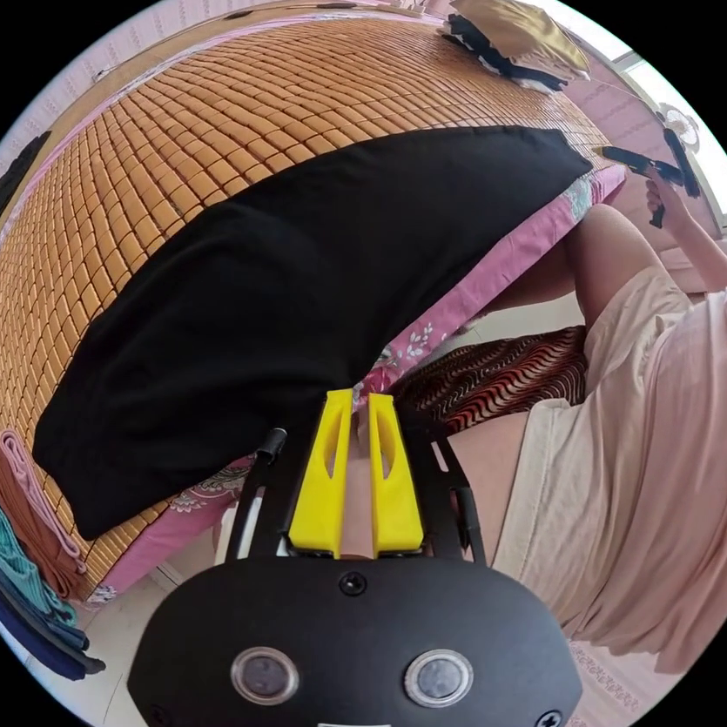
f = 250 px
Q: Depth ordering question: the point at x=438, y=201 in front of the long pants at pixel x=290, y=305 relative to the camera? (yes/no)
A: no
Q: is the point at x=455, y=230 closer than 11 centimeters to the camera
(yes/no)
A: no
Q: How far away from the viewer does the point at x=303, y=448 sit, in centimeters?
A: 8 centimeters
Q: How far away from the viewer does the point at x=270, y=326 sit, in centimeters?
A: 18 centimeters
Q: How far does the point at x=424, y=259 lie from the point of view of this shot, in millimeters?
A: 211 millimeters
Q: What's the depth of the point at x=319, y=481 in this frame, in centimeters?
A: 7 centimeters
